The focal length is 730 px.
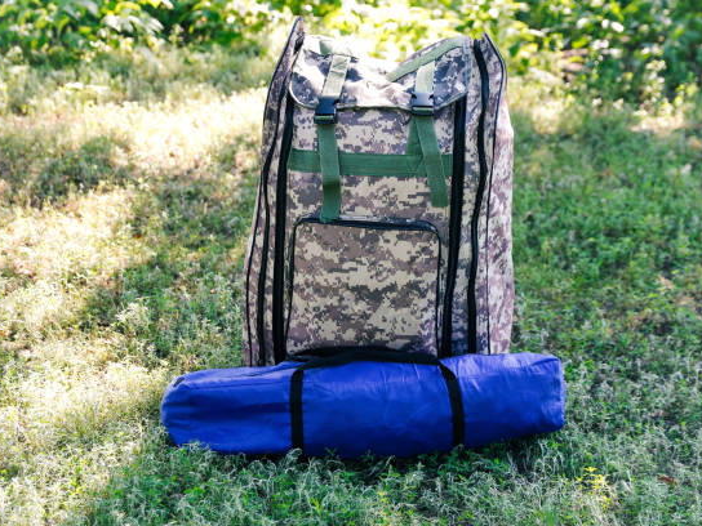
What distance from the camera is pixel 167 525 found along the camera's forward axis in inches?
91.6

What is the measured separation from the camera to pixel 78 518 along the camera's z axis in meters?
2.36

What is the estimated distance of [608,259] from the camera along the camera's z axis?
13.8 feet

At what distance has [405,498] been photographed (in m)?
2.65

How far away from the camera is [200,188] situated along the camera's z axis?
4.52 meters

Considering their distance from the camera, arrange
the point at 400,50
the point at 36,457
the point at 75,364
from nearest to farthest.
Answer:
1. the point at 36,457
2. the point at 75,364
3. the point at 400,50

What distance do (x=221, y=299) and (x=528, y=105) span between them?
315 centimetres

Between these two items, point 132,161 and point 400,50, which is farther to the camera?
point 400,50

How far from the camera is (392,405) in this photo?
106 inches

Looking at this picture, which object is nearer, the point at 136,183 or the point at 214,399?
the point at 214,399

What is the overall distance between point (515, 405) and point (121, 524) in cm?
144

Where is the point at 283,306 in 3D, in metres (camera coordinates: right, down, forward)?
(-0.28, 0.18, 2.99)

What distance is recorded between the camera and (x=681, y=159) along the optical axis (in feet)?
16.8

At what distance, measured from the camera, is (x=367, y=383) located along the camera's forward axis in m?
2.72

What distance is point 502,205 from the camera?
9.84 ft

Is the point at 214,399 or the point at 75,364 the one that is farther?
the point at 75,364

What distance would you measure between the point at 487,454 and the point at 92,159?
3.11m

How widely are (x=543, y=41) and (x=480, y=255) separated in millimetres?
3964

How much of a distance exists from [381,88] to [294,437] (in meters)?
1.39

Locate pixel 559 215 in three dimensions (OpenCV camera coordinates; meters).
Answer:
(1.31, -0.30, 4.55)

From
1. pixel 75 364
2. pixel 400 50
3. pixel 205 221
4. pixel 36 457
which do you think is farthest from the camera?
pixel 400 50

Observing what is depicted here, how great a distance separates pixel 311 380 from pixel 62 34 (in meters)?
4.47

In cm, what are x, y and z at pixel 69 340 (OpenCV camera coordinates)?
(-130, 36, 336)
